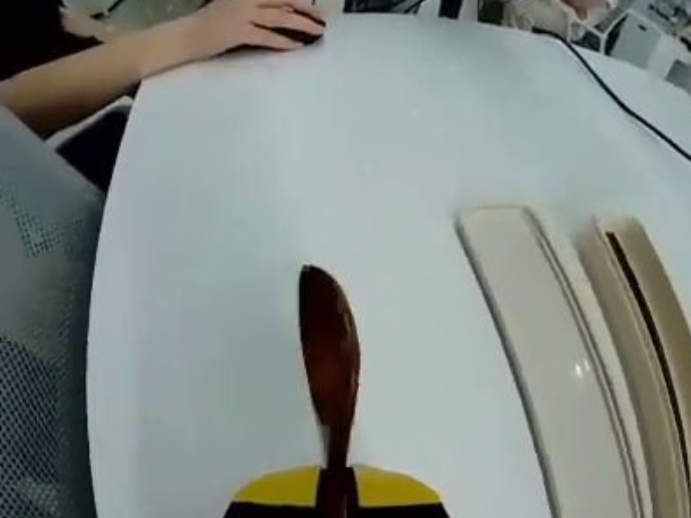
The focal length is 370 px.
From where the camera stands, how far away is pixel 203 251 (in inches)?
7.20

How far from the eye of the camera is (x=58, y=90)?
0.265m

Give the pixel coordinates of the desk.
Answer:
[258,174]

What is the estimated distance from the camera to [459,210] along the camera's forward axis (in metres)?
0.210

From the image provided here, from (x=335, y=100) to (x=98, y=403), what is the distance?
0.843ft

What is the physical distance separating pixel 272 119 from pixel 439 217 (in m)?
0.140

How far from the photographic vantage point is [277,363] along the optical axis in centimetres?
15.2

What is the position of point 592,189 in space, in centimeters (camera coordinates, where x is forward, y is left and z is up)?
(24.1, -19.4, 6.0)

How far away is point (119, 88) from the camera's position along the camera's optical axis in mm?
294

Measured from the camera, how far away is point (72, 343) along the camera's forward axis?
17.1cm

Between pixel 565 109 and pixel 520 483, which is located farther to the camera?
pixel 565 109

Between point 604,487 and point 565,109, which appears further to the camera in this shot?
point 565,109

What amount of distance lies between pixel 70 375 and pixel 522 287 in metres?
0.259

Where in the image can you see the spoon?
(329, 356)

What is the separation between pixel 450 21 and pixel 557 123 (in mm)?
257

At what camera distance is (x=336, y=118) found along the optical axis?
256 mm

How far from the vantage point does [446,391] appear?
5.86 inches

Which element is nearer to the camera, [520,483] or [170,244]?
[520,483]

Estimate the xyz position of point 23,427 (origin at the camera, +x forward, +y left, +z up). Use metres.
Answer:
(0.116, 0.161, -0.078)
